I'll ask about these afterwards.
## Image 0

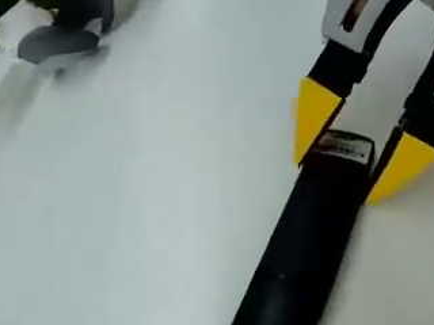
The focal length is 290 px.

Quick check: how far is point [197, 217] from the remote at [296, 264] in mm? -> approx. 68 mm
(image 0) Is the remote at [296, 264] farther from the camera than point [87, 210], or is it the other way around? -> point [87, 210]
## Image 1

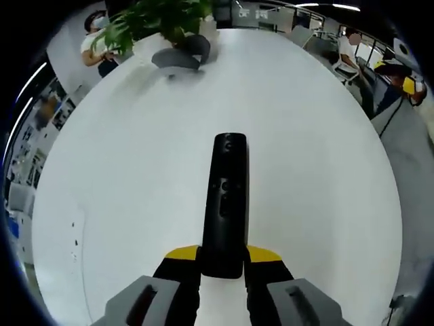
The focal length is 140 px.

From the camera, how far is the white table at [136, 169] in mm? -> approx. 167 mm
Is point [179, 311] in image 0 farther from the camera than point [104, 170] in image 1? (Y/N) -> N
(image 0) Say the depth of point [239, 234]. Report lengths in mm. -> approx. 154 mm
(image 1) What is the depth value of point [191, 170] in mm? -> approx. 162 mm
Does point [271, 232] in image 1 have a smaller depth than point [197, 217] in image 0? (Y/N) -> Y
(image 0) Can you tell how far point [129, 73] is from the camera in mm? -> approx. 285 mm
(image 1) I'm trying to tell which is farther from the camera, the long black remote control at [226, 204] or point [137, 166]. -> point [137, 166]
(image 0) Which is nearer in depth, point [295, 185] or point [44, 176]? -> point [295, 185]
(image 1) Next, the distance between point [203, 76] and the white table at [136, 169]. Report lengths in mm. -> approx. 239 mm
